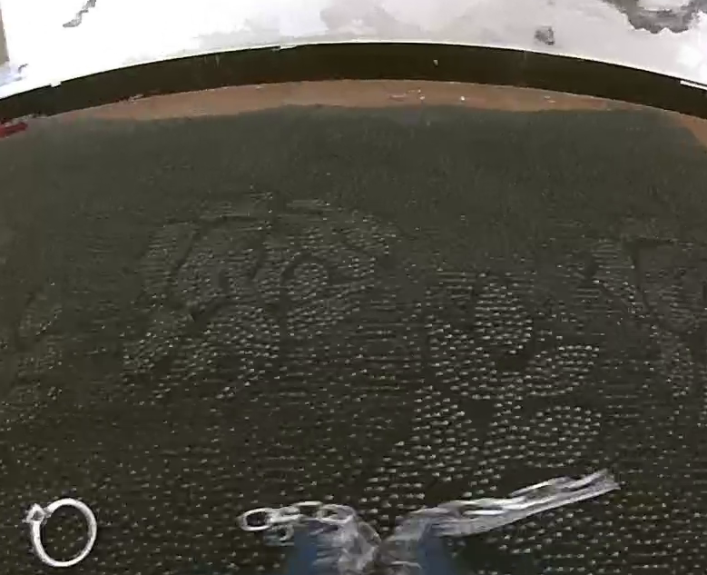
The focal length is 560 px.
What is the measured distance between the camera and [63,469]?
13.9 centimetres

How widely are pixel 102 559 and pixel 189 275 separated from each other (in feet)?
0.341

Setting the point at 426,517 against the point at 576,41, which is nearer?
the point at 426,517

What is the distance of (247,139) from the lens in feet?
0.876

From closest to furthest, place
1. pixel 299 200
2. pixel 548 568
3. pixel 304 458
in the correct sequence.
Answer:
1. pixel 548 568
2. pixel 304 458
3. pixel 299 200

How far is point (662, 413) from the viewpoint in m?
0.143

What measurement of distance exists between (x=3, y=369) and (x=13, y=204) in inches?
4.75

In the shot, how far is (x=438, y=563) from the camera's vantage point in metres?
0.097

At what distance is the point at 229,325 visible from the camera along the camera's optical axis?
0.175 metres

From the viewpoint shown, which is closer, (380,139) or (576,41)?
(380,139)

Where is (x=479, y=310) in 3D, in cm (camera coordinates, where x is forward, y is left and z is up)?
(17.5, -4.0, -0.7)

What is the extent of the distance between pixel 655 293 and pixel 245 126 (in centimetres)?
20.7

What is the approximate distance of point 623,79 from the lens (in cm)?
130.9

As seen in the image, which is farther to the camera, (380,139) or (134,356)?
(380,139)

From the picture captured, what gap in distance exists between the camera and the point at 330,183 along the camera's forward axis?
0.760 feet

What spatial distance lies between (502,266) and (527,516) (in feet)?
0.304

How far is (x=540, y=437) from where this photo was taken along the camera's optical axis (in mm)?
140

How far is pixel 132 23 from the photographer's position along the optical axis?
1.330 metres

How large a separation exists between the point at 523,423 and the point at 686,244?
12.2 centimetres

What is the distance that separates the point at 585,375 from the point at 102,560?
5.72 inches

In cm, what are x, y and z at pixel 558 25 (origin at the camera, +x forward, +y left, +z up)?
(125.9, -50.7, 69.8)

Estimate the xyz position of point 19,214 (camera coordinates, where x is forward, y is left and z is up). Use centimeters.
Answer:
(24.2, 16.5, 4.4)

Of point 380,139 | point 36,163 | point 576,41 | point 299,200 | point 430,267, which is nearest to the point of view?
point 430,267
